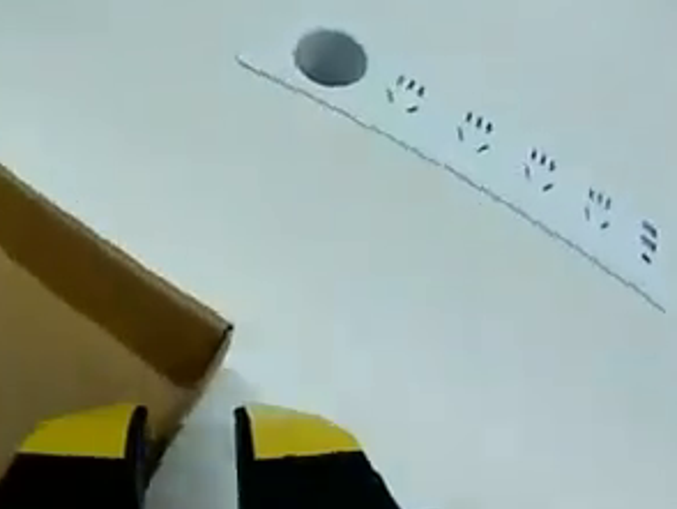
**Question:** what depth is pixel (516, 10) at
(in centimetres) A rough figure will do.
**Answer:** 30 cm

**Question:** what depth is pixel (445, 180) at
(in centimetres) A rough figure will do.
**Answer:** 23 cm

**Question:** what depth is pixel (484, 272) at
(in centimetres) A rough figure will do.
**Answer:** 22 cm

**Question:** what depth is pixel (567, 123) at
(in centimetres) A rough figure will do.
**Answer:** 27 cm

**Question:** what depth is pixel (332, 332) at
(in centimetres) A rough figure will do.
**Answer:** 20 cm

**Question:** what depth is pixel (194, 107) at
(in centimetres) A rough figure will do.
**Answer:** 22 cm

